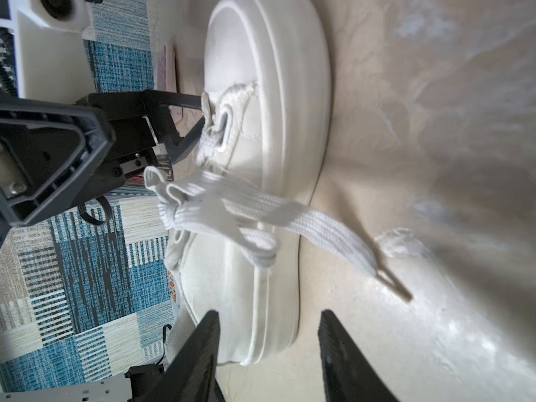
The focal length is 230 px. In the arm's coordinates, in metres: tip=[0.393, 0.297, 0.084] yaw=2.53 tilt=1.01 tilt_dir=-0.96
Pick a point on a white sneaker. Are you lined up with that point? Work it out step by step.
White sneaker: at (235, 229)
Where the gripper would land if it went straight down: (361, 277)
Error right in the picture ≈ -0.040 m
Error up in the picture ≈ 0.027 m
Picture right, in the arm's axes = (cos(yaw), sin(yaw)) = (cos(2.53), sin(2.53)) = (-0.819, 0.574)
Picture up, in the arm's axes = (-sin(yaw), cos(yaw)) = (-0.574, -0.819)
Move = error right × picture right + error up × picture up = -0.040 × (-0.819, 0.574) + 0.027 × (-0.574, -0.819) = (0.017, -0.045) m
Target = tip + move = (0.393, 0.297) + (0.017, -0.045) = (0.410, 0.252) m
Length of the move = √(0.017² + (-0.045)²) = 0.048 m
Lined up (within 0.02 m)? 0.048 ≥ 0.02, so no
